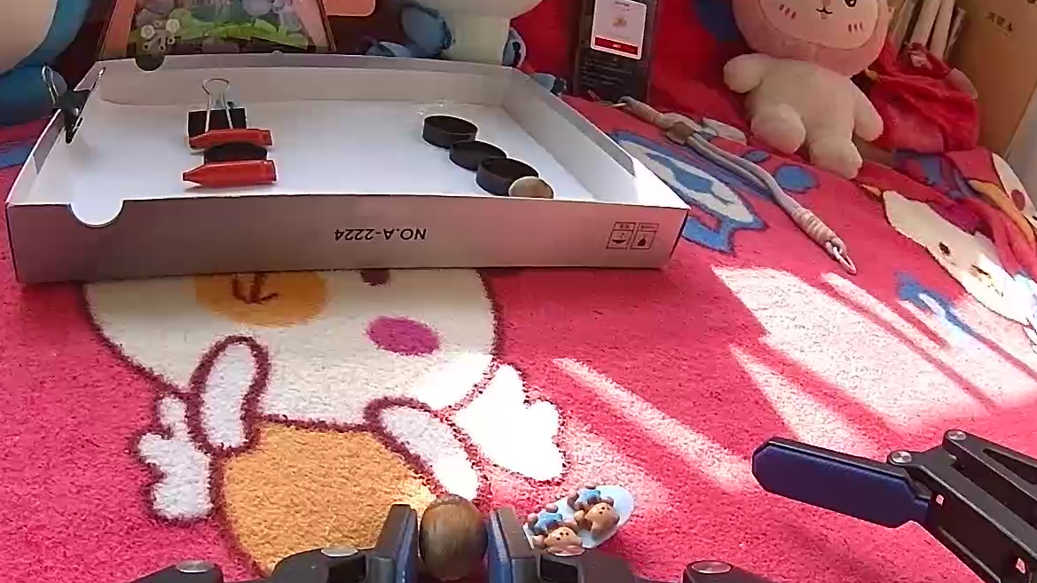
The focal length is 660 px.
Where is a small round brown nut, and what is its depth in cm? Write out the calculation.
Position in the image: (451, 537)
Edge pixels: (450, 496), (455, 580)
Size in pixels = √((455 - 450)² + (580 - 496)²) = 84 px
Actual size ≈ 2.1 cm
Depth = focal length × actual size / size in pixels = 660 × 2.1 / 84 = 16.5 cm
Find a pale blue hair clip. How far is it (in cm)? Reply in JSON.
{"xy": [585, 510], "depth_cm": 17.7}
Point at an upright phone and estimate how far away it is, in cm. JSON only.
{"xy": [617, 16], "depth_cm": 54.4}
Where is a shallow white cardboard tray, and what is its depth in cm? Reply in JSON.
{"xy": [345, 238], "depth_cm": 25.3}
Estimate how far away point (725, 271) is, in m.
0.336
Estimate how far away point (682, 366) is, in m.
0.262
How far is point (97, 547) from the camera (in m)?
0.149
